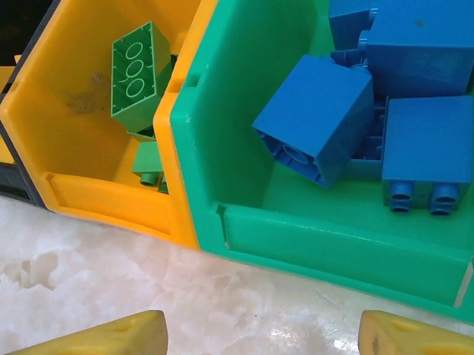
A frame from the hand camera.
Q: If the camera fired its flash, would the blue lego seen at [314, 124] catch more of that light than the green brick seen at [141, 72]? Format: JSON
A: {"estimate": "yes"}
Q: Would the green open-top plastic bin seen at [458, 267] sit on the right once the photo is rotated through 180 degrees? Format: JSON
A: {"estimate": "no"}
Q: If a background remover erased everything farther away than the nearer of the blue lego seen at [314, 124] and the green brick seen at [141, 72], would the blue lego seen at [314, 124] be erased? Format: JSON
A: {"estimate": "no"}
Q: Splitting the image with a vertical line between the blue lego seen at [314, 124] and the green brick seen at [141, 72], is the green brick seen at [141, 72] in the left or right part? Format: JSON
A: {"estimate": "left"}
